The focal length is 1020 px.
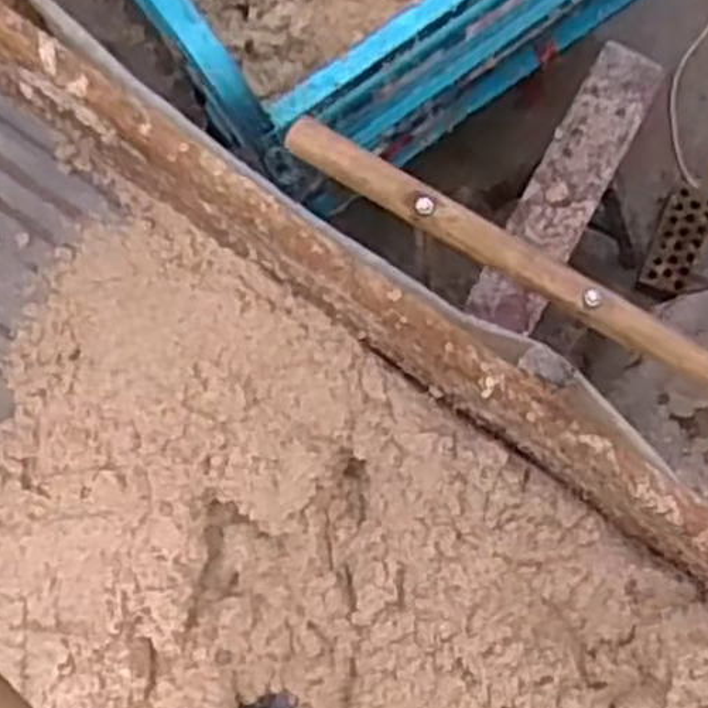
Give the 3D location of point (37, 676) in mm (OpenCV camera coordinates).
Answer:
(-366, 376, 1207)

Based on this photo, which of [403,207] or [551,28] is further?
[551,28]

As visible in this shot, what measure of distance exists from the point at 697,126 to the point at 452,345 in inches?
62.21

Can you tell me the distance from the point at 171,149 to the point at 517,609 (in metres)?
0.62

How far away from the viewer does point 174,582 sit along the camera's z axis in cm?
122.4

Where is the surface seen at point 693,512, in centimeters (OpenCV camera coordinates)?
(30.2, 14.1, 87.9)

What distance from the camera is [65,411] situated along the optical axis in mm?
1324

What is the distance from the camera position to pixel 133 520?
48.88 inches

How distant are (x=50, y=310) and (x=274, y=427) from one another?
1.194 feet

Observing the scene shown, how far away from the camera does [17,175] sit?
141.7 cm

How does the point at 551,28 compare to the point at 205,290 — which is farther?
the point at 551,28

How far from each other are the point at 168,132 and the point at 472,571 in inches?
22.34

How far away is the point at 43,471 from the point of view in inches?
51.53

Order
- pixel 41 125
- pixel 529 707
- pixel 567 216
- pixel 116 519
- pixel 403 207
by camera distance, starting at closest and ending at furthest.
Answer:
1. pixel 403 207
2. pixel 529 707
3. pixel 116 519
4. pixel 41 125
5. pixel 567 216

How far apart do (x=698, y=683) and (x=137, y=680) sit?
0.64 metres

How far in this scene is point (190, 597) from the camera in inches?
48.42

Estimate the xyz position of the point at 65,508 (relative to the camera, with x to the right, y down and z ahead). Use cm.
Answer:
(-35.2, 19.1, 128.7)

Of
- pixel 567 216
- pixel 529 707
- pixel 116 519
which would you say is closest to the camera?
pixel 529 707

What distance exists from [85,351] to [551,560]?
64.7 cm

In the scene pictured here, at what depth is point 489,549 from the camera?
3.718 feet

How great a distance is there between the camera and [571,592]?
118.5cm

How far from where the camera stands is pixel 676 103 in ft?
7.55
